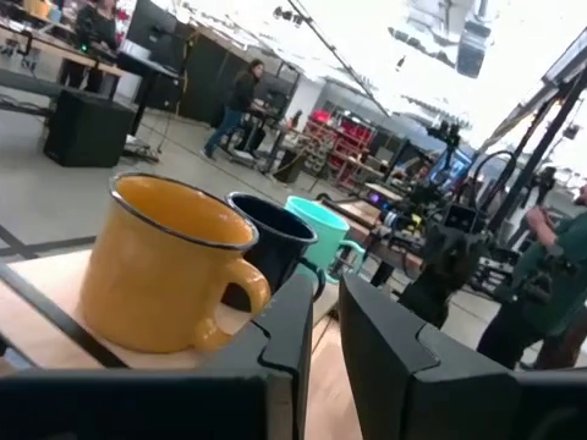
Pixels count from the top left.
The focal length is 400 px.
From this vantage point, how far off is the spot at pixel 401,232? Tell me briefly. 1.95 metres.
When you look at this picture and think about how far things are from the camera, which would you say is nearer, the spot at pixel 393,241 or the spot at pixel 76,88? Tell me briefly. That's the spot at pixel 393,241.
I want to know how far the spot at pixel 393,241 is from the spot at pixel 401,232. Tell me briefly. Roughly 0.09 metres.
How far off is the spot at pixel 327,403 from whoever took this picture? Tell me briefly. Somewhere near 0.56 metres.
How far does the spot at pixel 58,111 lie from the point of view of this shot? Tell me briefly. 3.44 metres or so.
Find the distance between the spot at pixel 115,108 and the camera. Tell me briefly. The spot at pixel 115,108 sits about 3.61 metres away.
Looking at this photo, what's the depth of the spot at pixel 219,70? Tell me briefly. It's about 5.21 metres away.
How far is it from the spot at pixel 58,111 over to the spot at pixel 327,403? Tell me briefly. About 3.76 metres apart.
